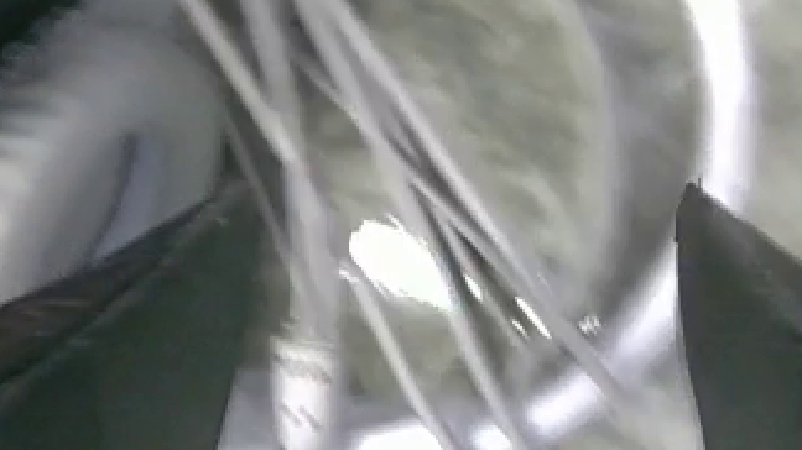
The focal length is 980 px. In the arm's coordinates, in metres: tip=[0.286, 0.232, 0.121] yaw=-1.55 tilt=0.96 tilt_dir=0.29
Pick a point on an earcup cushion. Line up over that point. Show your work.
Earcup cushion: pixel (112, 100)
Where the gripper would land: (630, 178)
Gap right in the picture ≈ -0.106 m
Gap up in the picture ≈ 0.019 m
Picture right, in the arm's axes = (cos(yaw), sin(yaw)) = (cos(-1.55), sin(-1.55)) = (0.021, -1.000)
Picture up, in the arm's axes = (-sin(yaw), cos(yaw)) = (1.000, 0.021)
Move = gap right · picture right + gap up · picture up = -0.106 · (0.021, -1.000) + 0.019 · (1.000, 0.021) = (0.017, 0.106) m
New position = tip + move = (0.286, 0.232) + (0.017, 0.106) = (0.303, 0.338) m
Length of the move = √(0.017² + 0.106²) = 0.107 m
Lined up before the move (within 0.02 m)? 0.107 ≥ 0.02, so no
